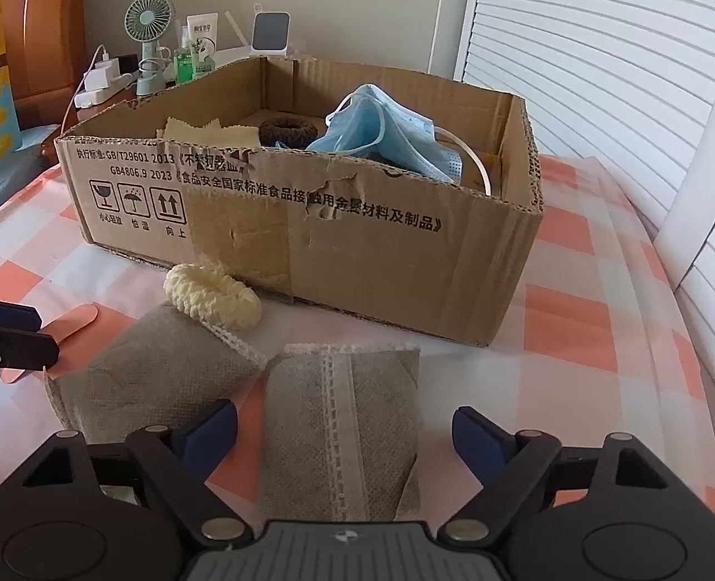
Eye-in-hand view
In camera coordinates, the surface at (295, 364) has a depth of 0.162 m.
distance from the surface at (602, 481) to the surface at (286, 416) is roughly 0.110 m
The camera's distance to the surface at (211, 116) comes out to 0.311 m.
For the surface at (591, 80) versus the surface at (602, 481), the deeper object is the surface at (591, 80).
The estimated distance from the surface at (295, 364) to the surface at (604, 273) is 0.210 m.
